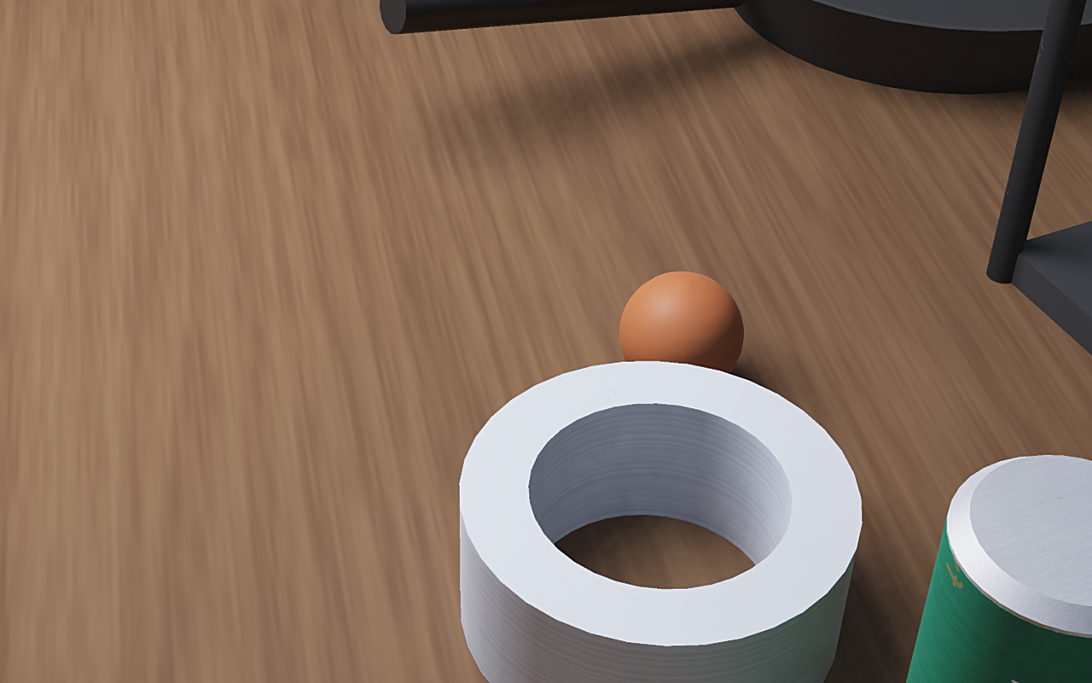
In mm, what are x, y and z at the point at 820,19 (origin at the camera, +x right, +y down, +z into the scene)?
(118, -138, 742)

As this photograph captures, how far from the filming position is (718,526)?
21.60 inches

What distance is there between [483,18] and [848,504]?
28.6 cm

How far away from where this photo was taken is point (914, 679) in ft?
1.311

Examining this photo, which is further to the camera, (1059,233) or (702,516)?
(1059,233)

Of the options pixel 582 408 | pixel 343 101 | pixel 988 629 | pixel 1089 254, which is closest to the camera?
pixel 988 629

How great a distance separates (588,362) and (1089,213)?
0.226 meters

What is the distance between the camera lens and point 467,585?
0.497 metres

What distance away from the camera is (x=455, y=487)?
564 millimetres

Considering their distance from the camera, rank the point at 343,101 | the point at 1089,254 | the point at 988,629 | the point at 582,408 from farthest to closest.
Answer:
1. the point at 343,101
2. the point at 1089,254
3. the point at 582,408
4. the point at 988,629

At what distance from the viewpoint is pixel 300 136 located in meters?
0.723

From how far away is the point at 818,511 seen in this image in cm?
49.2

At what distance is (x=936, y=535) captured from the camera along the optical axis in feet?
1.814

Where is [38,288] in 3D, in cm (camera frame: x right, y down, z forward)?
(-18.7, -1.9, 63.9)

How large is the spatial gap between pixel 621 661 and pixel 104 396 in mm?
228

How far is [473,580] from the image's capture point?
48.7 cm

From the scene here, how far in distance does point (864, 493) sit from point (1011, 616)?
0.211m

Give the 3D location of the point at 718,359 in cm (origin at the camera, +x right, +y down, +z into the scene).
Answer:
(5.8, 0.6, 57.8)

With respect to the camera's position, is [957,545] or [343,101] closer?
[957,545]

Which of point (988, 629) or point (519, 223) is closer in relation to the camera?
point (988, 629)

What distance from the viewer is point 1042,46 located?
596mm

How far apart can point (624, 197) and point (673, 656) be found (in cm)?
27.7

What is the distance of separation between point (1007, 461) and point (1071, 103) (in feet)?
1.364
